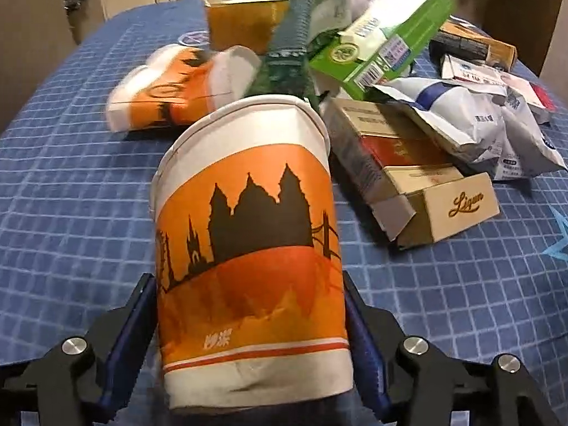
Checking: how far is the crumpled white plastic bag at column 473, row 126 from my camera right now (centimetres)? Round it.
14 centimetres
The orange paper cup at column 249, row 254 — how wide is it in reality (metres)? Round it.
0.06 metres
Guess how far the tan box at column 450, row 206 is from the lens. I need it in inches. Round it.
5 inches
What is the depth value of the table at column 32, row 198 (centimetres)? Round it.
19 centimetres
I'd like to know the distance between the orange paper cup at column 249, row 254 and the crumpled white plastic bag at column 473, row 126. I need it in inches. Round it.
5 inches
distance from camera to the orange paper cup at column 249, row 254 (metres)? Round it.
0.08 metres
